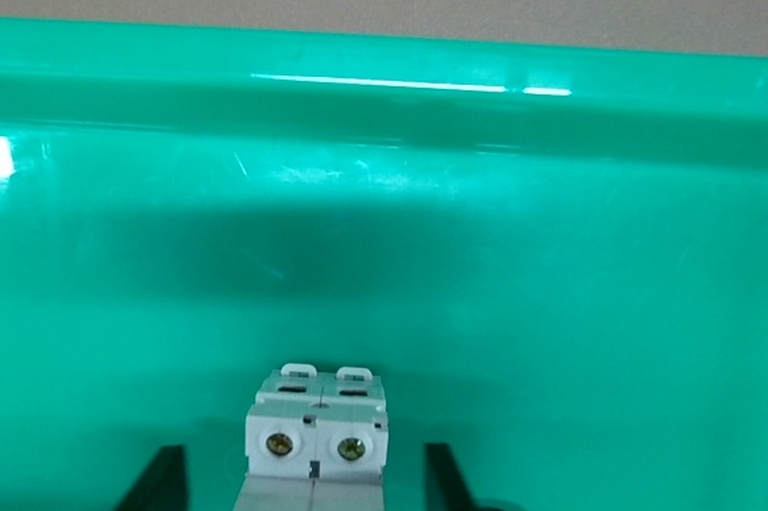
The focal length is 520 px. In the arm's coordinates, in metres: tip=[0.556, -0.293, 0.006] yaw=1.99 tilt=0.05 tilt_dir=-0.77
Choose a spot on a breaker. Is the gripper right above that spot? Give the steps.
Breaker: at (313, 487)
Going straight down, the gripper lands at: (305, 463)
Gap right in the picture ~ 0.006 m
Gap up in the picture ~ 0.009 m (measured parallel to the ground, though from here the point appears below the landing spot)
Picture right, in the arm's axes = (cos(yaw), sin(yaw)) = (cos(1.99), sin(1.99)) = (-0.407, 0.913)
Picture up, in the arm's axes = (-sin(yaw), cos(yaw)) = (-0.913, -0.407)
Move = gap right * picture right + gap up * picture up = 0.006 * (-0.407, 0.913) + 0.009 * (-0.913, -0.407) = (-0.011, 0.002) m
Target = tip + move = (0.556, -0.293) + (-0.011, 0.002) = (0.545, -0.291) m
Length of the move = sqrt((-0.011)**2 + 0.002**2) = 0.011 m
Lined up (within 0.02 m)? 0.011 < 0.02, so yes
